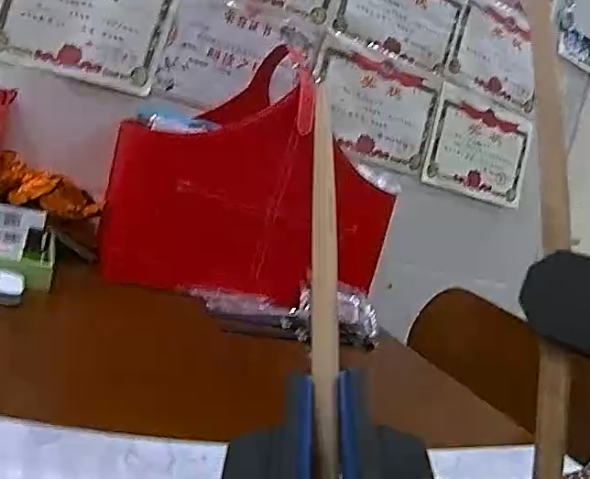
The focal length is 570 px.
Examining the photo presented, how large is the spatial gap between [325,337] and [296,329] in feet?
1.99

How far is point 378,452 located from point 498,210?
121.6 centimetres

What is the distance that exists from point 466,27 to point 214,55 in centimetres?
52.8

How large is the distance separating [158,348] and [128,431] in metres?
0.17

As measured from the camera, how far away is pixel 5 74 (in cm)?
76.5

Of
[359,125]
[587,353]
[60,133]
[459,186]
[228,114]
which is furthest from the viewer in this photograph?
[459,186]

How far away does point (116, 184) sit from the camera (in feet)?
2.38

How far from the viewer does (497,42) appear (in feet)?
3.62

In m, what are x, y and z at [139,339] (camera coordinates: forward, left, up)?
(0.560, 0.160, -0.102)

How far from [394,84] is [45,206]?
66.3cm

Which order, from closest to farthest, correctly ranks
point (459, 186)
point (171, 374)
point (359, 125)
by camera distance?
point (171, 374)
point (359, 125)
point (459, 186)

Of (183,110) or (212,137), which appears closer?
(212,137)

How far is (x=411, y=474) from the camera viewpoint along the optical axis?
0.09 m

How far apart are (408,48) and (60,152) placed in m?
0.66

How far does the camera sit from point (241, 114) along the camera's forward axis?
920mm

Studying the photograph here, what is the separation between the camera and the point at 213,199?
0.74 meters

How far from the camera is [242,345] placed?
2.086ft

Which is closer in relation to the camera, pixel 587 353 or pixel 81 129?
pixel 587 353

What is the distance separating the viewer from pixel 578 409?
26.95 inches

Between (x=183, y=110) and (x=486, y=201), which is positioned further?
(x=486, y=201)

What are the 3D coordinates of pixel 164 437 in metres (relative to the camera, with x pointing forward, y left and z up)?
(0.396, 0.098, -0.147)

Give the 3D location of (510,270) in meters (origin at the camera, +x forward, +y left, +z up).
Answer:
(1.283, -0.516, -0.074)

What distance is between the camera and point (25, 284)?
0.59m
